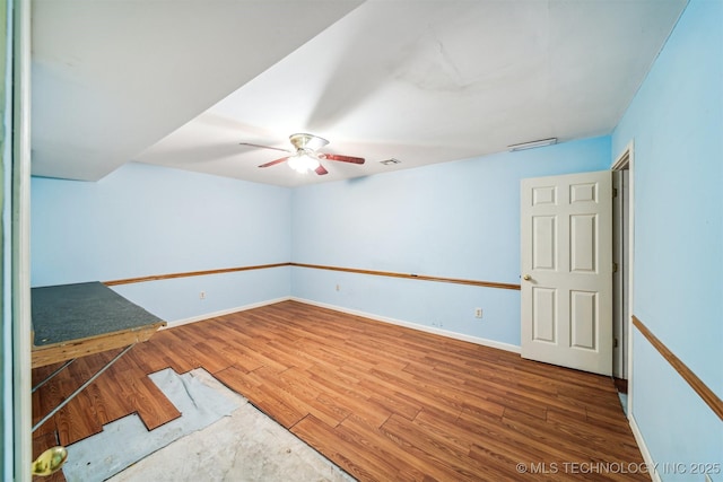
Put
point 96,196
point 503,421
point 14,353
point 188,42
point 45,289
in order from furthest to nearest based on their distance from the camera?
point 96,196, point 45,289, point 503,421, point 188,42, point 14,353

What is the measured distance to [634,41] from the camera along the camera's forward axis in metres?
1.35

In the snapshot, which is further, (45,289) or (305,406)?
(45,289)

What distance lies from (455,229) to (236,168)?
123 inches

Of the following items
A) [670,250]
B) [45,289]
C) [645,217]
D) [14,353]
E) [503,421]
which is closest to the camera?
[14,353]

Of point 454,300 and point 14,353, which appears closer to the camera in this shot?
point 14,353

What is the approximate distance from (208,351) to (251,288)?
1.78 m

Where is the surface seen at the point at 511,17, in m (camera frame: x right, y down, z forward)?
(0.66, -0.99, 1.20)

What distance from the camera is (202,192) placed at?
412cm

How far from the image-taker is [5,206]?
32 cm

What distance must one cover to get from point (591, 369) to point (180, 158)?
5002 mm

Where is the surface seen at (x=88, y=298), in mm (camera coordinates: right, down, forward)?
(-2285, 483, 2270)

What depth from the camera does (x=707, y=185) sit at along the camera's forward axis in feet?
3.41

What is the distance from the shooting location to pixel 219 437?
1816 millimetres

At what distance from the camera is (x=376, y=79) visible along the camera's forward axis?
5.35 ft

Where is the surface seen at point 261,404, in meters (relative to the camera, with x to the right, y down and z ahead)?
(-0.79, 1.30, 2.15)

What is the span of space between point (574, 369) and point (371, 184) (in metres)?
3.30

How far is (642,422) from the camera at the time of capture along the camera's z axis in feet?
5.57

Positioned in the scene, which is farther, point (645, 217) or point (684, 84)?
point (645, 217)

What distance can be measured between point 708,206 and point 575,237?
179 cm

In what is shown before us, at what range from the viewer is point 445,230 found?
11.6 feet

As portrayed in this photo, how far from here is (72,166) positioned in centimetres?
256

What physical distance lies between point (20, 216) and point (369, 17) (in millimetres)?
1341
